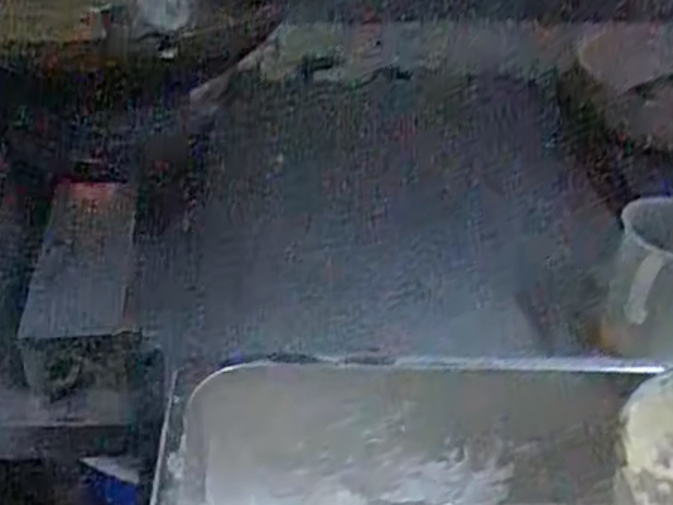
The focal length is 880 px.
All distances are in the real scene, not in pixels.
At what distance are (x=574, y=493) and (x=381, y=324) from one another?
328mm

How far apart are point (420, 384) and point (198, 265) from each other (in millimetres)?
289

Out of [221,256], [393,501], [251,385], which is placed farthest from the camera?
[221,256]

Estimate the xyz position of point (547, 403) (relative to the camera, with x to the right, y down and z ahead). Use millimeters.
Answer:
(163, 117, 687)

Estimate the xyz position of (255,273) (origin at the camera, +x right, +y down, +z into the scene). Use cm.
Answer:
(-8.2, 2.1, 88.1)

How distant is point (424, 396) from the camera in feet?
2.164

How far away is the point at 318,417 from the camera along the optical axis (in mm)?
654

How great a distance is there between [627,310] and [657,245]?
0.226 feet

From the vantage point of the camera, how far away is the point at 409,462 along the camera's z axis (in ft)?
2.291

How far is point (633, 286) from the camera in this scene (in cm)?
84.0

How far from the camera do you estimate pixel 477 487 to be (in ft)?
2.375

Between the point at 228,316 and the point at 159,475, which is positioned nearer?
the point at 159,475

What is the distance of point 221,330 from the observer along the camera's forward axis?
0.930 m

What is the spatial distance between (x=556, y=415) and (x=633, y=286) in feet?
0.667

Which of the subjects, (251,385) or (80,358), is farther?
(80,358)

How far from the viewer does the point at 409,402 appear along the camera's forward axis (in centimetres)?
66.0

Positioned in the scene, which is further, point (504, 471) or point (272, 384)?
point (504, 471)

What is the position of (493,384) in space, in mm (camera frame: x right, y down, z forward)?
(118, 100, 668)

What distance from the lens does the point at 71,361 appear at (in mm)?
762

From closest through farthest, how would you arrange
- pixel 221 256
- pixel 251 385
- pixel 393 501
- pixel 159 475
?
pixel 159 475
pixel 251 385
pixel 393 501
pixel 221 256

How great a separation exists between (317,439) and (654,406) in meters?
0.263

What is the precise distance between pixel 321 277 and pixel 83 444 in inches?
11.42

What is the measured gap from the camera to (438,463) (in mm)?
704
